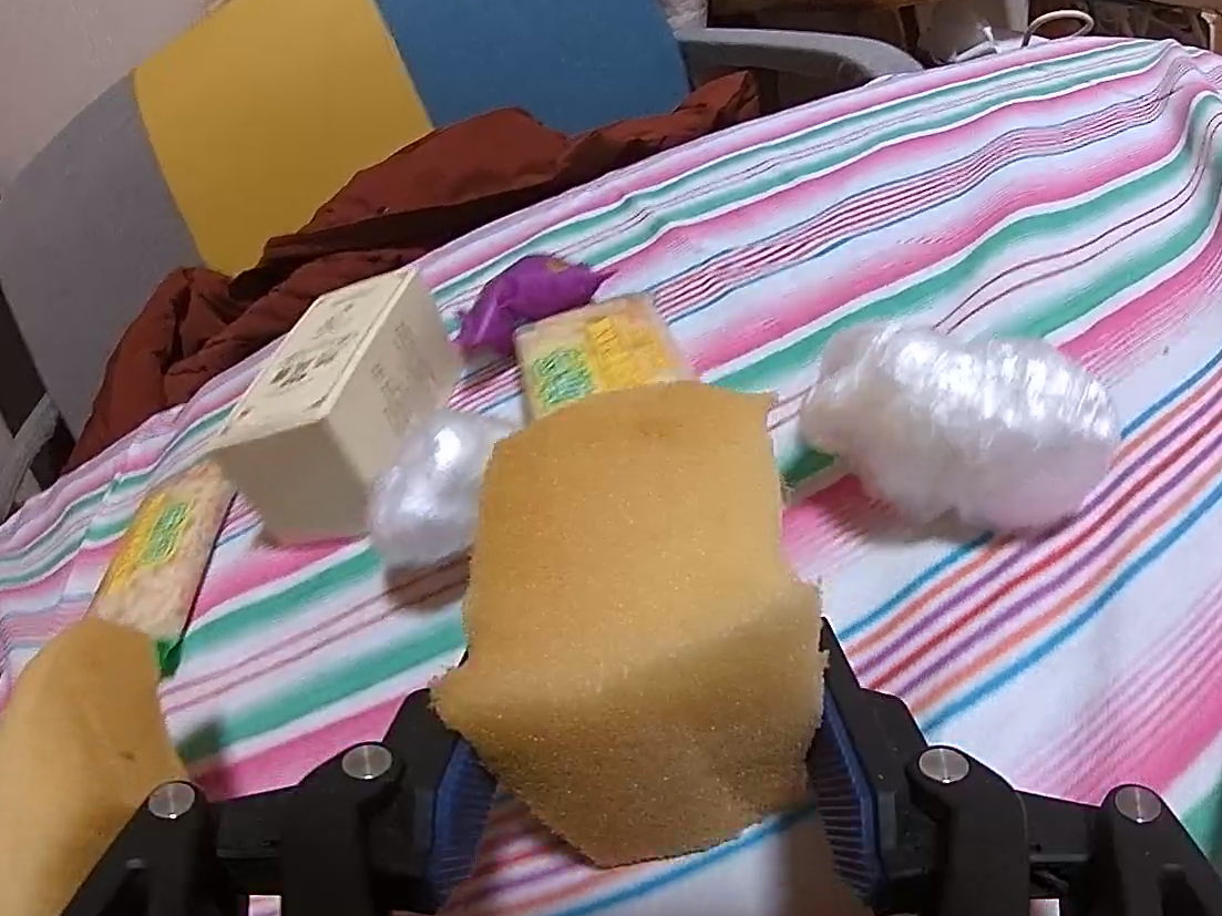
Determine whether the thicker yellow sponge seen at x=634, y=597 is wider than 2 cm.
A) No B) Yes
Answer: B
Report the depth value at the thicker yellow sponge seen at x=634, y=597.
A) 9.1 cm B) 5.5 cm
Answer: A
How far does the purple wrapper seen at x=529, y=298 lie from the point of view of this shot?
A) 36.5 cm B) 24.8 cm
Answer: B
